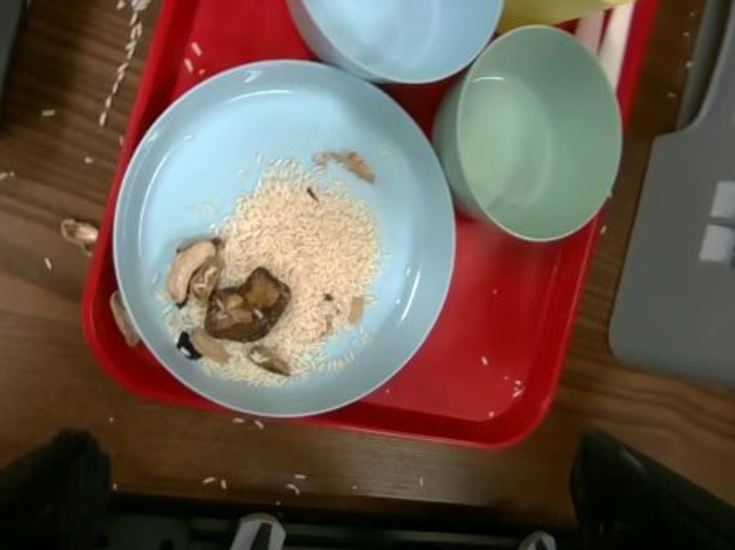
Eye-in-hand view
1. From the wrist camera's view, on which side of the gripper, left or right, could another object sit while sharing the yellow cup's side?
A: right B: left
A
2. Would the test x > width / 2 evaluate to true for the yellow cup?
A: no B: yes
B
